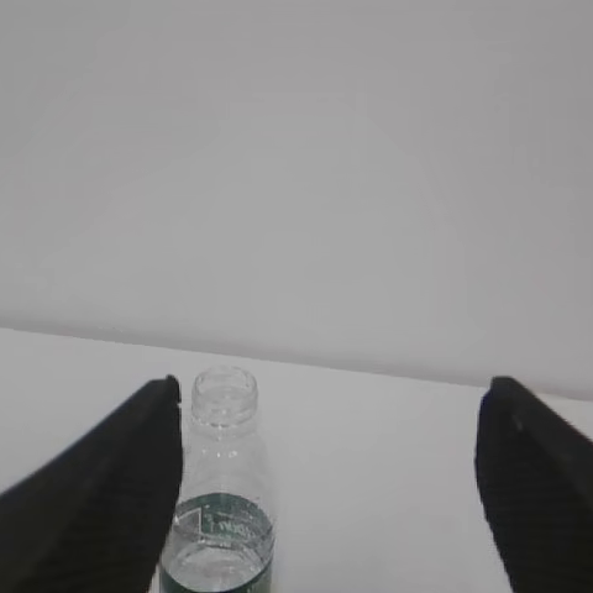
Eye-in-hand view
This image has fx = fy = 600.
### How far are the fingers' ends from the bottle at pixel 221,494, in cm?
18.5

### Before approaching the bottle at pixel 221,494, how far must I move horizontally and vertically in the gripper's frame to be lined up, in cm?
left 4.7 / down 13.6

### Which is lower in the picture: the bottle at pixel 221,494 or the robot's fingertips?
the bottle at pixel 221,494

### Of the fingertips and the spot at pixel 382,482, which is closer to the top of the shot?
the fingertips

